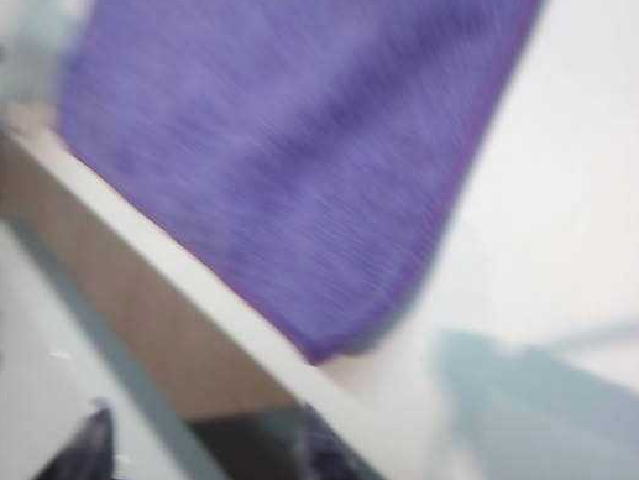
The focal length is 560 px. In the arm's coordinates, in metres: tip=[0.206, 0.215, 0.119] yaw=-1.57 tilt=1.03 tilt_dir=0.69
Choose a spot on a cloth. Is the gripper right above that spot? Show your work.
Cloth: pixel (317, 107)
Spot straight below the gripper: (465, 368)
Gap right in the image ≈ -0.055 m
Gap up in the image ≈ 0.088 m
Image right, in the arm's axes = (cos(yaw), sin(yaw)) = (cos(-1.57), sin(-1.57)) = (0.001, -1.000)
Image up, in the arm's axes = (-sin(yaw), cos(yaw)) = (1.000, 0.001)
Move = gap right · image right + gap up · image up = -0.055 · (0.001, -1.000) + 0.088 · (1.000, 0.001) = (0.088, 0.055) m
Target = tip + move = (0.206, 0.215) + (0.088, 0.055) = (0.294, 0.270) m
Length of the move = √(0.088² + 0.055²) = 0.104 m
Lined up (within 0.02 m)? 0.104 ≥ 0.02, so no
